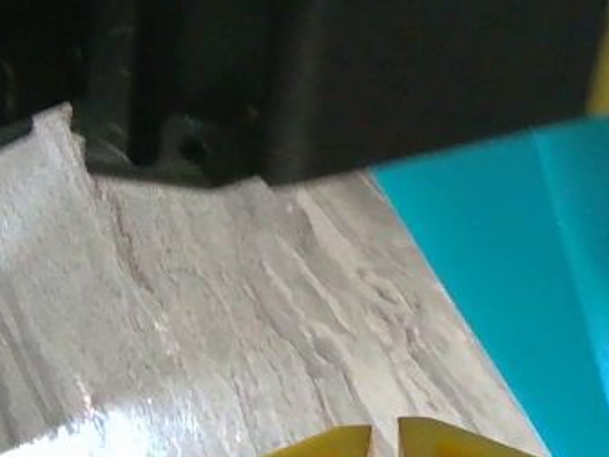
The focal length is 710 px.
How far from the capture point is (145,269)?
237mm

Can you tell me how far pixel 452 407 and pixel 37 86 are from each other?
0.114m

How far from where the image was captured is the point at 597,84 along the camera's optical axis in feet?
0.242

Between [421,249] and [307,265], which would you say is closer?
[421,249]

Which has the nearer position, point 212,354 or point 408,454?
point 408,454

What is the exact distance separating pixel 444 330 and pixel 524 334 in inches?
0.78

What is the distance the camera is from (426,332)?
0.159m

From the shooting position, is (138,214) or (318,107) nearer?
(318,107)

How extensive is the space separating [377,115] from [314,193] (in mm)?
104

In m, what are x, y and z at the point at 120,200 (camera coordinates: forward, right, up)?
(0.242, -0.060, 0.010)

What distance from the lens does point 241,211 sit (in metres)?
0.198

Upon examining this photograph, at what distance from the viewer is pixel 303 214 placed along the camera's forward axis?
0.594 feet

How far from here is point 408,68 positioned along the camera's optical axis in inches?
2.81

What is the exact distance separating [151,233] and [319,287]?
7.4 centimetres

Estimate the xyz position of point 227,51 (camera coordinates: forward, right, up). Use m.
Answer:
(0.079, -0.008, 0.020)

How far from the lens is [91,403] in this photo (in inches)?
10.88

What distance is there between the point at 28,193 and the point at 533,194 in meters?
0.218

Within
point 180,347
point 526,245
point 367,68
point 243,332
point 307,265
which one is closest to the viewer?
point 367,68

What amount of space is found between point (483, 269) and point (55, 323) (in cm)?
19.8

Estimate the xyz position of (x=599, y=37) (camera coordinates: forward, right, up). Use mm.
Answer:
(72, 32, 20)

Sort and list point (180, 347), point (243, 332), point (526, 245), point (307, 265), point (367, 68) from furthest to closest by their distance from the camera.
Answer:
point (180, 347) > point (243, 332) > point (307, 265) > point (526, 245) > point (367, 68)

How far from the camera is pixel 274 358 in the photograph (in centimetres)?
19.7

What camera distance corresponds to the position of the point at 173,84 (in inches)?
3.17
